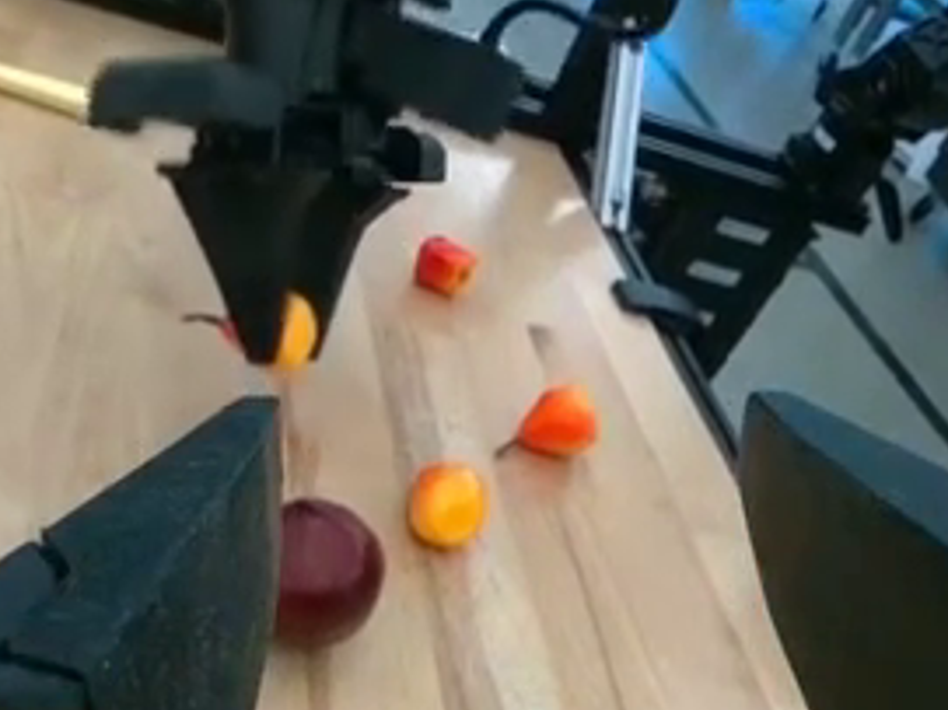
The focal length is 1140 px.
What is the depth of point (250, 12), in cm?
39.1
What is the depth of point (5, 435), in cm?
40.0
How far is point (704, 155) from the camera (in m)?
0.905
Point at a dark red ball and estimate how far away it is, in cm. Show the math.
Position in the image: (334, 554)
Opposite edges: (327, 646), (334, 506)
Apparent span = sqrt((334 - 327)**2 + (646 - 506)**2) = 140 px
Physical span ~ 4.3 cm
Distance = focal length * physical span / apparent span = 1140 * 4.3 / 140 = 35.0 cm
